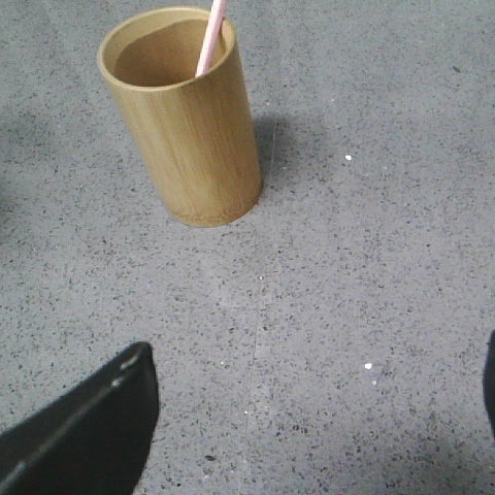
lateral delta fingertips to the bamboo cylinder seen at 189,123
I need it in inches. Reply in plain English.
Lining my fingers up with the bamboo cylinder seen at 189,123 takes a sideways move of 3.1 in left.
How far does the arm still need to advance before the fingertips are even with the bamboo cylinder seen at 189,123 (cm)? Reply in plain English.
The fingertips would draw even with the bamboo cylinder seen at 189,123 after a forward move of 20.3 cm.
